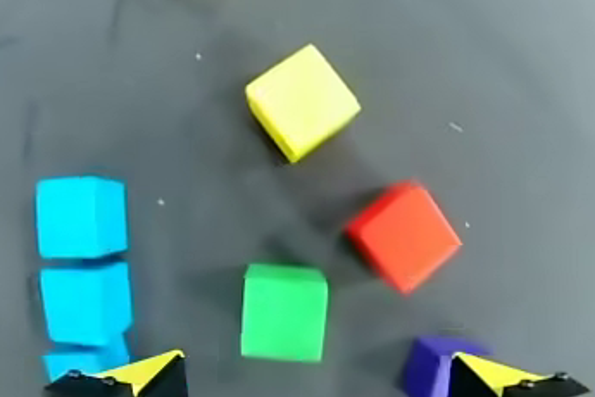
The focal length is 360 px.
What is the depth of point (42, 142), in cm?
14.0
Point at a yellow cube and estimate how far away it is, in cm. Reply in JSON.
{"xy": [302, 100], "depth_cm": 12.3}
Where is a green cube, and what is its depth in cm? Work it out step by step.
Position in the image: (283, 296)
Endpoints: (244, 310), (324, 315)
Size in the image = √((324 - 244)² + (315 - 310)²) = 80 px
Physical size ≈ 2.9 cm
Distance from the camera = focal length · physical size / size in the image = 360 · 2.9 / 80 = 13.1 cm
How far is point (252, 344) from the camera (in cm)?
12.3
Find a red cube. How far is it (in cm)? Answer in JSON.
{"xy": [406, 235], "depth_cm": 13.0}
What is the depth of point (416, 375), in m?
0.153
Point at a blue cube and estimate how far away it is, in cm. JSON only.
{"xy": [80, 209], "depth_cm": 11.6}
